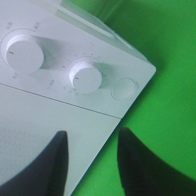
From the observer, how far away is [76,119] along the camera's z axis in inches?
10.88

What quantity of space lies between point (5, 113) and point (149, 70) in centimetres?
18.8

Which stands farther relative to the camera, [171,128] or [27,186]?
[171,128]

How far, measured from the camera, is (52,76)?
0.756 ft

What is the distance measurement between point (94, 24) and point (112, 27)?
0.425 ft

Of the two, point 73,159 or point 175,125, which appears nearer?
point 175,125

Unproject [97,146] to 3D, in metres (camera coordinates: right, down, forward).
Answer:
(-0.001, 0.075, 0.316)

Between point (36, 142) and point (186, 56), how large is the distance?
22.4cm

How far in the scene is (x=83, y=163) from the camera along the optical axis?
0.328 metres

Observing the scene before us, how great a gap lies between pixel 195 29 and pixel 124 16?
17.8cm

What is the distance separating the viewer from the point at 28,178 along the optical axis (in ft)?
0.219

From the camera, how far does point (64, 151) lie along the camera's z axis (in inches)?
3.59

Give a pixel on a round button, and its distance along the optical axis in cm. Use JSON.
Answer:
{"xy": [123, 88], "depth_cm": 27.0}

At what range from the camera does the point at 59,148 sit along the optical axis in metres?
0.091

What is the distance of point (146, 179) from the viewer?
0.073m

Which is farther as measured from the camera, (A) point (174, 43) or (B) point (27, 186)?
(A) point (174, 43)

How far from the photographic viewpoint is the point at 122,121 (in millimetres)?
317

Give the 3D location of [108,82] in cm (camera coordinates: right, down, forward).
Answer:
(1.3, -1.9, 25.8)
